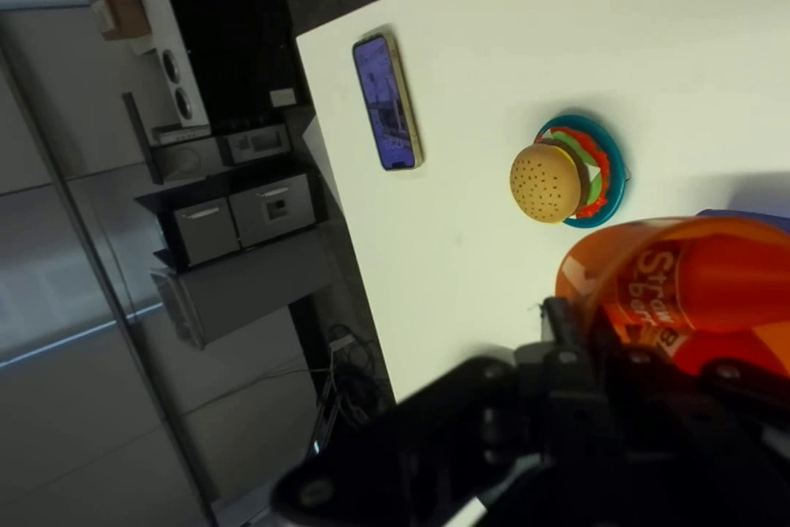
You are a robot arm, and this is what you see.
Input: Depth to the phone, please. Measure in centimetres. Just the number.
Output: 59.4
Input: How long is the phone physically? Measure in centimetres. Just the number.
Output: 14.6
